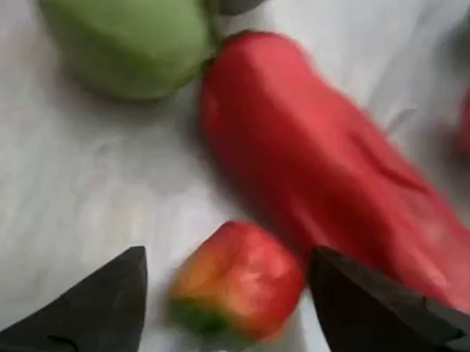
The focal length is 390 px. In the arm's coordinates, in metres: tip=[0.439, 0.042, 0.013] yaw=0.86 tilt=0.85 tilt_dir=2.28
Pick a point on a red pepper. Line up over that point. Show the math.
Red pepper: pixel (315, 167)
Spot straight below the gripper: (229, 264)
Offset right in the image: about 0.019 m
Offset up in the image: about 0.022 m
Image right, in the arm's axes = (cos(yaw), sin(yaw)) = (cos(0.86), sin(0.86)) = (0.652, 0.758)
Image up, in the arm's axes = (-sin(yaw), cos(yaw)) = (-0.758, 0.652)
Move = offset right * image right + offset up * image up = 0.019 * (0.652, 0.758) + 0.022 * (-0.758, 0.652) = (-0.004, 0.029) m
Goal = tip + move = (0.439, 0.042) + (-0.004, 0.029) = (0.435, 0.071) m
Distance to move = sqrt((-0.004)^2 + 0.029^2) = 0.029 m
Lined up before the move (within 0.02 m)? 0.029 >= 0.02, so no
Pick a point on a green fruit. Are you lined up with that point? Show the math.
Green fruit: pixel (127, 24)
Spot straight below the gripper: (229, 264)
Offset right in the image: about -0.033 m
Offset up in the image: about 0.054 m
Image right, in the arm's axes = (cos(yaw), sin(yaw)) = (cos(0.86), sin(0.86)) = (0.652, 0.758)
Image up, in the arm's axes = (-sin(yaw), cos(yaw)) = (-0.758, 0.652)
Move = offset right * image right + offset up * image up = -0.033 * (0.652, 0.758) + 0.054 * (-0.758, 0.652) = (-0.062, 0.010) m
Goal = tip + move = (0.439, 0.042) + (-0.062, 0.010) = (0.377, 0.052) m
Distance to move = sqrt((-0.062)^2 + 0.010^2) = 0.063 m
Lined up (within 0.02 m)? 0.063 >= 0.02, so no
